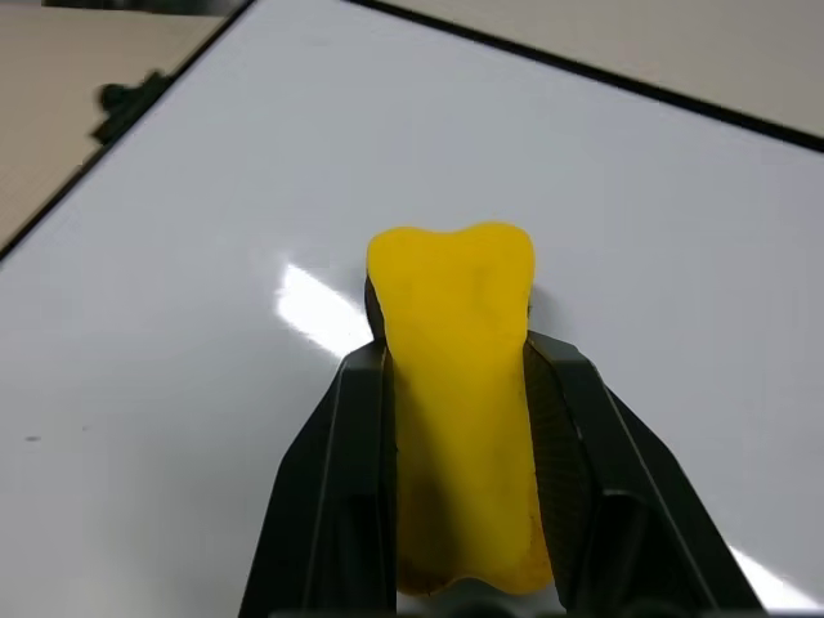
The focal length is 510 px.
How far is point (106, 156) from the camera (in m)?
0.165
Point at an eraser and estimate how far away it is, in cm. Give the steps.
Pixel: (452, 282)
Edges: (449, 231), (467, 577)
Apparent size = √((467 - 449)² + (577 - 231)²) = 346 px
Actual size ≈ 6.3 cm
Depth = focal length · actual size / apparent size = 510 · 6.3 / 346 = 9.3 cm
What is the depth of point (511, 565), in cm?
8.4
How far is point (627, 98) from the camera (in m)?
0.149
